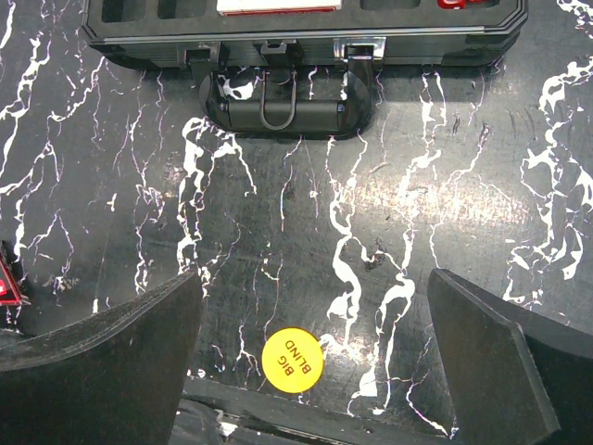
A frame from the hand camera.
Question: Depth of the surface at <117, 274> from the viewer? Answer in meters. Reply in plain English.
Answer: The surface at <117, 274> sits about 0.360 metres away.

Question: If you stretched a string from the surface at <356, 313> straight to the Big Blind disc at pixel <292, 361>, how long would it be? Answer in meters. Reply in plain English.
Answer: About 0.062 metres, straight-line.

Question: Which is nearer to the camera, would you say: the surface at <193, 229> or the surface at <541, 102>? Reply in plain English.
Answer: Closer: the surface at <541, 102>

